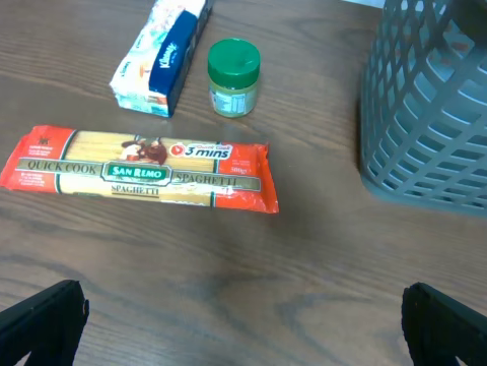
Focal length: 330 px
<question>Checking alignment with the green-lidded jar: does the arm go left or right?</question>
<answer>left</answer>
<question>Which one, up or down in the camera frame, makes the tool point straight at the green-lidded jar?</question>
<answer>up</answer>
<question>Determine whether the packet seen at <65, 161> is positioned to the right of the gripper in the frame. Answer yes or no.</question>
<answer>No.</answer>
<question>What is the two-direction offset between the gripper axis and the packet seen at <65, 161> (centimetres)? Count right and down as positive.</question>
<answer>-20.7, 7.3</answer>
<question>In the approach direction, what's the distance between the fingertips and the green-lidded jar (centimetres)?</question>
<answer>35.8</answer>
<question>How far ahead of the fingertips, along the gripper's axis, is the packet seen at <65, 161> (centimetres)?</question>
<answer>28.3</answer>
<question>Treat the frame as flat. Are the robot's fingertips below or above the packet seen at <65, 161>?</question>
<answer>Below.</answer>
